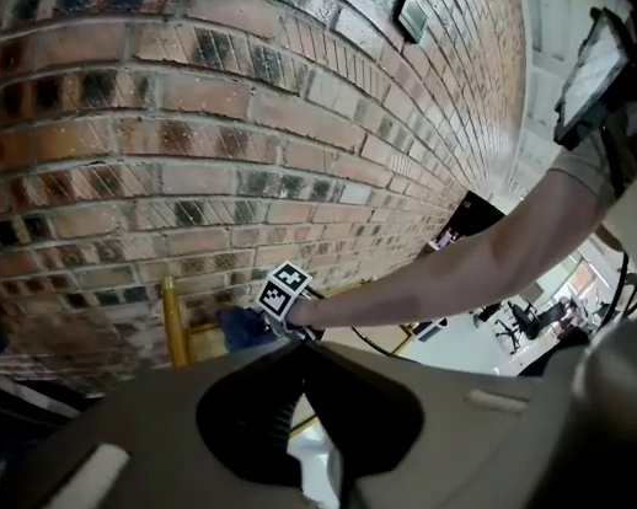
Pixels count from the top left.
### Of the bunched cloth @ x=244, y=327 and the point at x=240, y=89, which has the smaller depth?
The point at x=240, y=89.

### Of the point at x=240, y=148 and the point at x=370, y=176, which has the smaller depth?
The point at x=240, y=148.

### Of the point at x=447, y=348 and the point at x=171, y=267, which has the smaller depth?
The point at x=171, y=267.

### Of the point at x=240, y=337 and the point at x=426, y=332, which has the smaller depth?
The point at x=240, y=337.

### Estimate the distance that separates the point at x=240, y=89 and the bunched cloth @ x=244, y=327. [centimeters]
43.5 centimeters.

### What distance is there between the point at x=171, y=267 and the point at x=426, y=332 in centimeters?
173.7 centimeters.

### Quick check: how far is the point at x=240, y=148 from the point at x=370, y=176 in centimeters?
32.9 centimeters.

